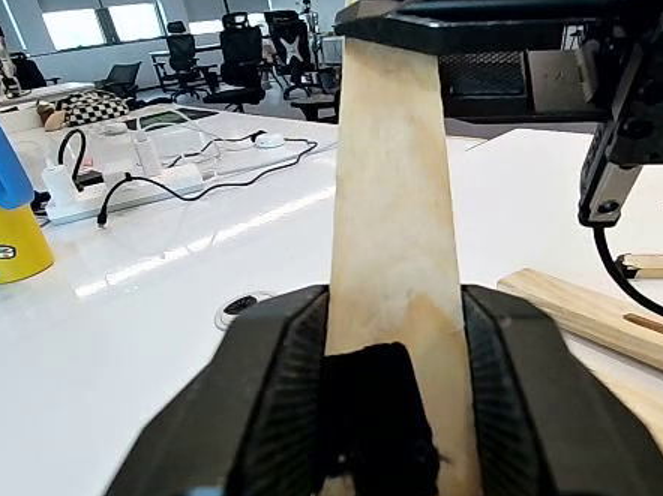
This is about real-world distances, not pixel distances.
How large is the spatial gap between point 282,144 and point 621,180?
898 mm

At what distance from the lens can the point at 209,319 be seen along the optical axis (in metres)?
0.412

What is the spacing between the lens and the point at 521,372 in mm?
60

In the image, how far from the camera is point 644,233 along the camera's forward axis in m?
0.413

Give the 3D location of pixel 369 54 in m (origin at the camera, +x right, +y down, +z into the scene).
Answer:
(0.011, -0.054, 0.129)

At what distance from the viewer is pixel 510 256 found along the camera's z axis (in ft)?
1.370

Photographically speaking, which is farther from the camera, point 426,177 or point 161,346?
point 161,346

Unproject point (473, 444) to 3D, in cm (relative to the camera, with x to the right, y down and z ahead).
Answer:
(2.4, 3.4, 7.4)

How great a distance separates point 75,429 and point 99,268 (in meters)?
0.276

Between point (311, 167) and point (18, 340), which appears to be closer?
point (18, 340)

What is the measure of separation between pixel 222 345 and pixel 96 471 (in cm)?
27.0

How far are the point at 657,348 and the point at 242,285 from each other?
13.90 inches

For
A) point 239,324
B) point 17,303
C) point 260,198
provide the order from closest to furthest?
point 239,324, point 17,303, point 260,198

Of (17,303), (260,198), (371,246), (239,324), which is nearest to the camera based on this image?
(239,324)

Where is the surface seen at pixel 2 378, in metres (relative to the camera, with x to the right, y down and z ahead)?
(-0.259, 0.104, 0.393)

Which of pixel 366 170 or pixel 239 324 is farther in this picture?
pixel 366 170

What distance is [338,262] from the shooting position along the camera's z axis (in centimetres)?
9.7

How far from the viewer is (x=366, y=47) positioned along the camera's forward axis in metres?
0.131

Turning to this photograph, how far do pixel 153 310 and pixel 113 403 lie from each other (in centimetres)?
12.3

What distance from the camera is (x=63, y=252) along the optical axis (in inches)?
24.97

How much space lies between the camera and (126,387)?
0.349m

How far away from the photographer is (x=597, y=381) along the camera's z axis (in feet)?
0.192

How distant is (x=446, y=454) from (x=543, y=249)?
39.3cm
